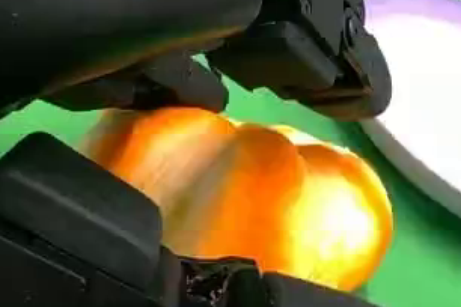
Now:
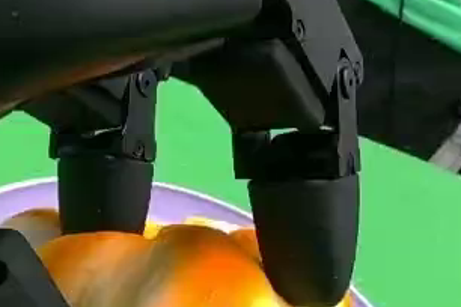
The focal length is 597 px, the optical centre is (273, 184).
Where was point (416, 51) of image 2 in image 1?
out of view
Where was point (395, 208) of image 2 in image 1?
out of view
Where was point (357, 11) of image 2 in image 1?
out of view
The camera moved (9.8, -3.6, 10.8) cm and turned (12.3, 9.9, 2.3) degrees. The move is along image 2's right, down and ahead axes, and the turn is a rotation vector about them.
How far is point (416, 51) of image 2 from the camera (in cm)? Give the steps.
In image 1: out of view, so can't triangulate
Depth ~ 92.5 cm
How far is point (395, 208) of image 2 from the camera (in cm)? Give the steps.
In image 1: out of view, so can't triangulate
Depth ~ 42.8 cm
